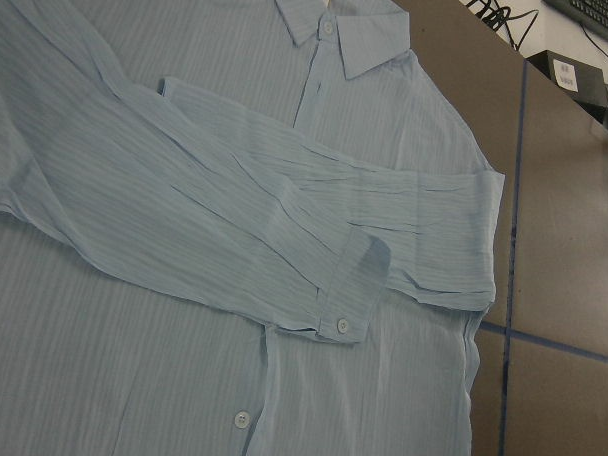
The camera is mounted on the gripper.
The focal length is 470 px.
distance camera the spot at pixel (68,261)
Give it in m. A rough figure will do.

0.30

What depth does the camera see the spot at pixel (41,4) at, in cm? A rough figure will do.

31

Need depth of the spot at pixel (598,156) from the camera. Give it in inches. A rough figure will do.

32

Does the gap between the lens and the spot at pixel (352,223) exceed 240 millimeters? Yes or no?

Yes

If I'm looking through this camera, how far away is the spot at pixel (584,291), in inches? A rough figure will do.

28

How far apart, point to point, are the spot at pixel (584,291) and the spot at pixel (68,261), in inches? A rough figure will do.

28

